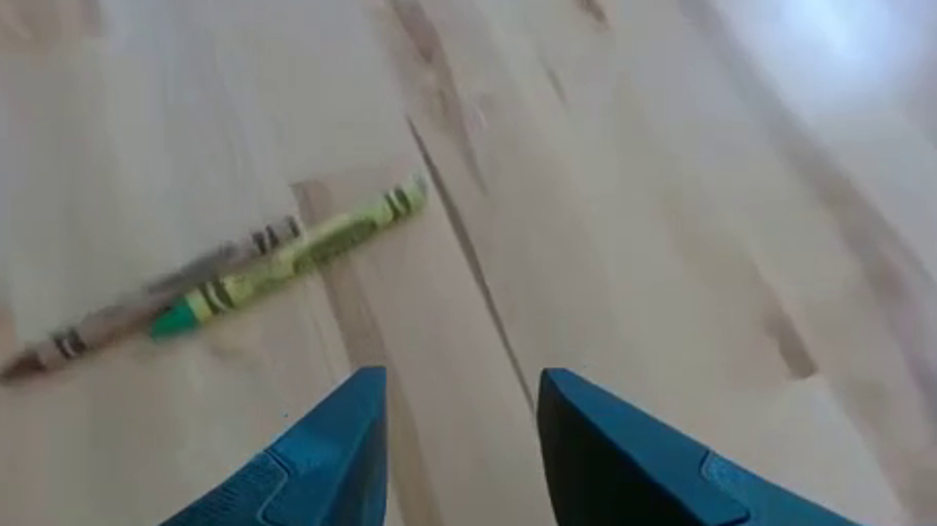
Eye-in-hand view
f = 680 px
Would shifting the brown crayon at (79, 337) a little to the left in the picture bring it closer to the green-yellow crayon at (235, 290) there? no
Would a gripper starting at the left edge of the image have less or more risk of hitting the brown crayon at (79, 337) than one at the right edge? more
